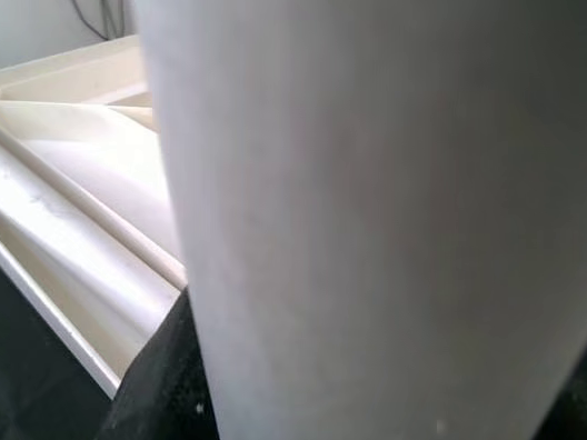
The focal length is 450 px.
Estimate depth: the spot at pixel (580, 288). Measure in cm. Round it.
5 centimetres from the camera.
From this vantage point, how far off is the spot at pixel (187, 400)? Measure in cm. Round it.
It's 6 centimetres away.
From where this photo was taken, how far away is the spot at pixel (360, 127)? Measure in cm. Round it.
4 centimetres.
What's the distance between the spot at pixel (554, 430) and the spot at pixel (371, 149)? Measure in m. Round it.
It comes to 0.05 metres.
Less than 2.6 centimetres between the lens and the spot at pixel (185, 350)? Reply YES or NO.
NO
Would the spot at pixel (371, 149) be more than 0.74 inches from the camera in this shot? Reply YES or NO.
YES
